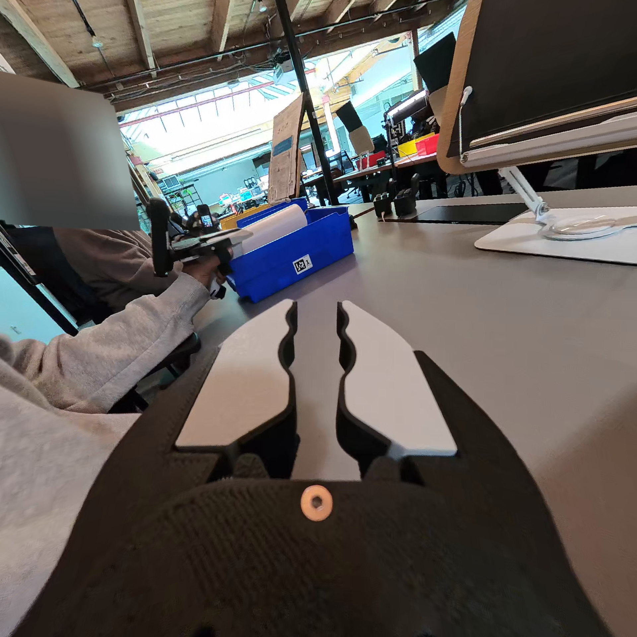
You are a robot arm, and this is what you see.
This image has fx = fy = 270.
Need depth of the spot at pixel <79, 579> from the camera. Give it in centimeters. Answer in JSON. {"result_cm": 4.4}
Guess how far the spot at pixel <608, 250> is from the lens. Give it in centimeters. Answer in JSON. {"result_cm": 31.6}
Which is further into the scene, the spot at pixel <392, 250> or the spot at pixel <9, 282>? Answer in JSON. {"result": "spot at pixel <9, 282>"}
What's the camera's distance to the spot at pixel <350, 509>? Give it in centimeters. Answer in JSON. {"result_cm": 5.0}
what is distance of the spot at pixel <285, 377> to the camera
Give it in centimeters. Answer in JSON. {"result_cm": 8.3}
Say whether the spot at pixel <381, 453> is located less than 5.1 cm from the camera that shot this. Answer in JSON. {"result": false}
